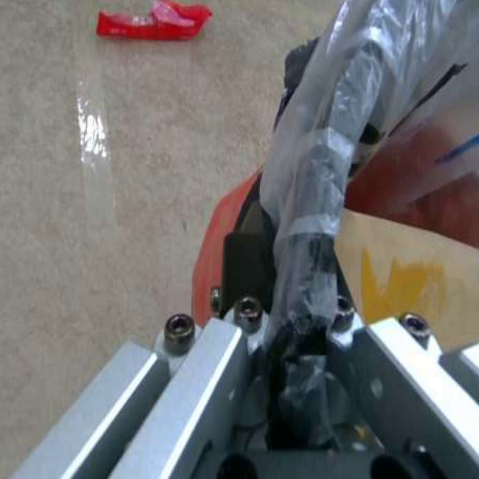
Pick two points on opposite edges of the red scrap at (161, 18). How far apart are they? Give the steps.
True size: about 21.8 cm
Edge pixels: (98, 18), (208, 18)
Size in pixels = 208 - 98 = 110 px
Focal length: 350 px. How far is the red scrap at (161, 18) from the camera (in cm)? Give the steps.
Distance = focal length * true size / size in pixels = 350 * 21.8 / 110 = 69.4 cm
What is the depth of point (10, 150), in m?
0.472
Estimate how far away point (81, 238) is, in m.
0.469
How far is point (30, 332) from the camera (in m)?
0.403
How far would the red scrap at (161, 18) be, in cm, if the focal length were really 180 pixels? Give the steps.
Distance = focal length * true size / size in pixels = 180 * 21.8 / 110 = 35.7 cm
